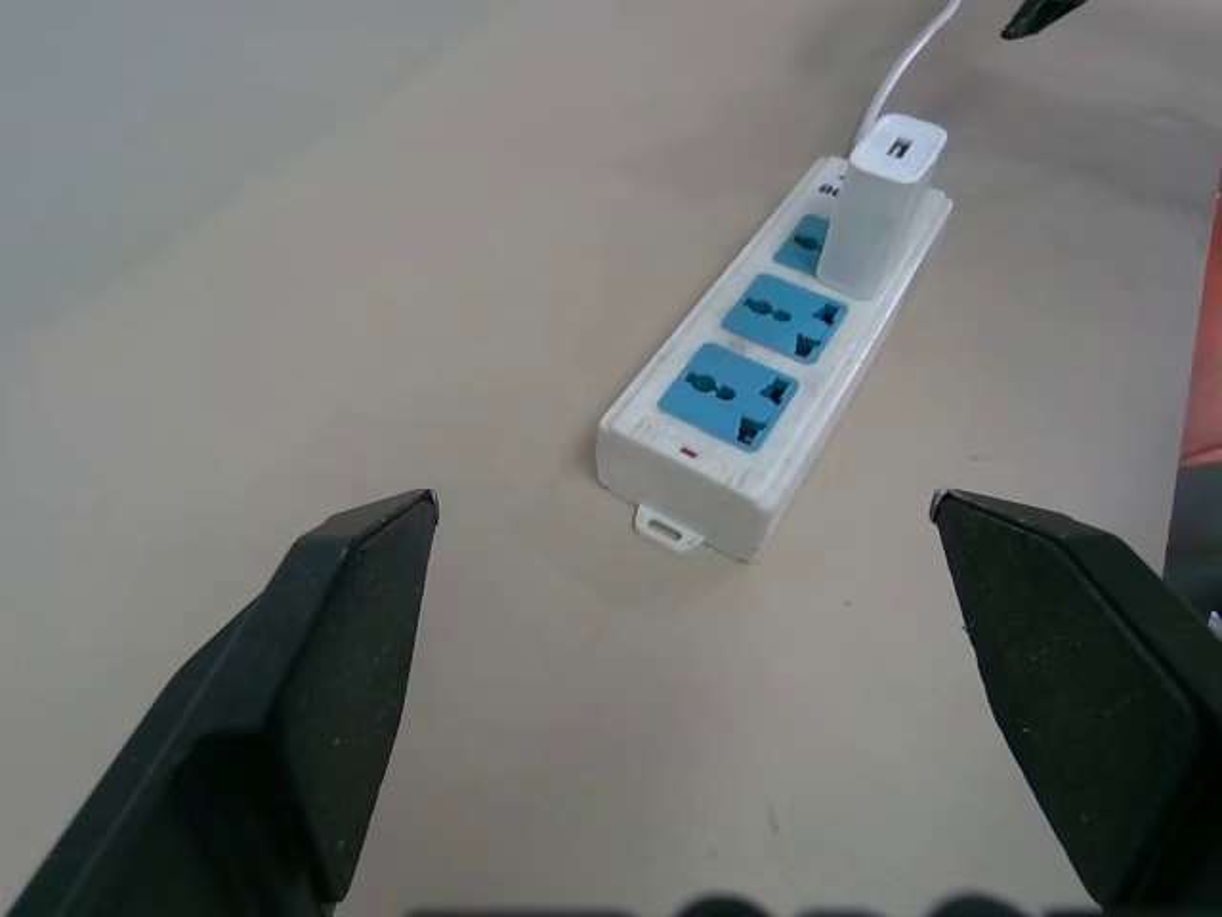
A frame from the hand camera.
Looking at the image, the small white plastic charger block at (892, 163) is positioned relative to the power strip in this vertical direction: up.
To bring the small white plastic charger block at (892, 163) to the horizontal middle of the image, push it to the left.
